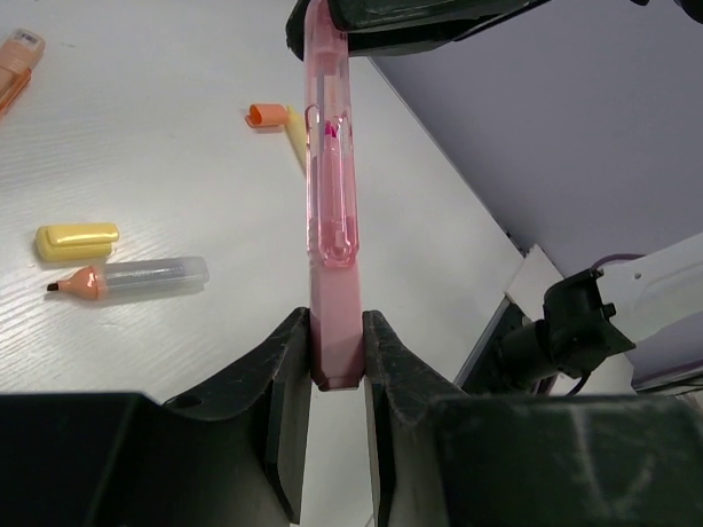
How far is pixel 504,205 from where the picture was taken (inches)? 30.1
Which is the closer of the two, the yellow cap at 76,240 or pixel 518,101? yellow cap at 76,240
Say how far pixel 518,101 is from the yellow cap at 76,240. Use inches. 25.1
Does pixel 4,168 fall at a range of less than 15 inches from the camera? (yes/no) Yes.
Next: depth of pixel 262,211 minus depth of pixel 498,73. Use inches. -10.6
